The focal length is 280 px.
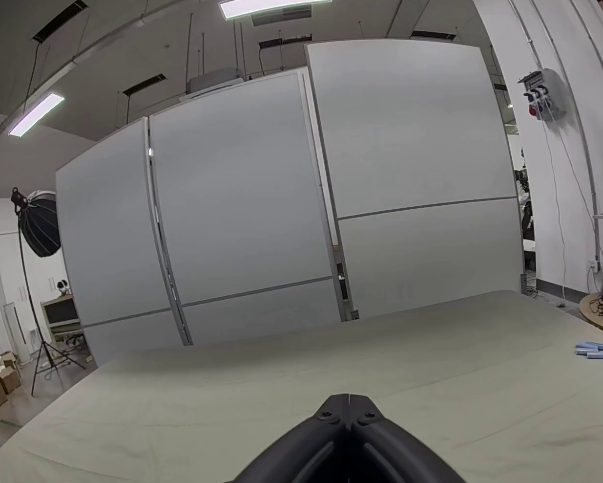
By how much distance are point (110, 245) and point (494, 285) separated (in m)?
2.515

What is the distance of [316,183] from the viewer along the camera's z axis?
150.0 cm

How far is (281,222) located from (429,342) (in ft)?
3.320

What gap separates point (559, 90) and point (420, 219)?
163.0cm

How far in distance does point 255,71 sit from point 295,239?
23.116ft

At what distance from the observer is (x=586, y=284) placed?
1.275 metres

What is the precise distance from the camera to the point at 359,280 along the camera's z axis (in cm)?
148.9

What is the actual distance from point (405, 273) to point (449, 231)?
360 millimetres

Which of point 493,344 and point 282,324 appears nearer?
point 493,344

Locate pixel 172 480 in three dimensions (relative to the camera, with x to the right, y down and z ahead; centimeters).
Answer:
(-29.3, 45.9, 38.5)

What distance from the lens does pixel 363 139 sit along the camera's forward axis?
1460 millimetres

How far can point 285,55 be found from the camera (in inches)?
249.91

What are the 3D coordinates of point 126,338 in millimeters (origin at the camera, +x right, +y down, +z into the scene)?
(-1255, 610, 1641)

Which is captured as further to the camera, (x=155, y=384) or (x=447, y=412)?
(x=155, y=384)

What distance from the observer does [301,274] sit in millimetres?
1530

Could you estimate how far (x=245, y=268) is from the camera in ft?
5.104

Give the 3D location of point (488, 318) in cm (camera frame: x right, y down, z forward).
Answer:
(65.7, 26.0, 80.0)

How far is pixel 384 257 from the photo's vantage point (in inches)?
58.02

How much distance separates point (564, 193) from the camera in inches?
57.55

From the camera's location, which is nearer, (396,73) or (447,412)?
(447,412)

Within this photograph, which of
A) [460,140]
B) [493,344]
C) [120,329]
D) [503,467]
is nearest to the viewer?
[503,467]

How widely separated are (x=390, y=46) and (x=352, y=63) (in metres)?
0.284

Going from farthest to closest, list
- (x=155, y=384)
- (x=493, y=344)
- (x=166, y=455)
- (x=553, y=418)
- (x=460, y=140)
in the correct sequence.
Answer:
(x=460, y=140) > (x=155, y=384) > (x=493, y=344) > (x=166, y=455) > (x=553, y=418)
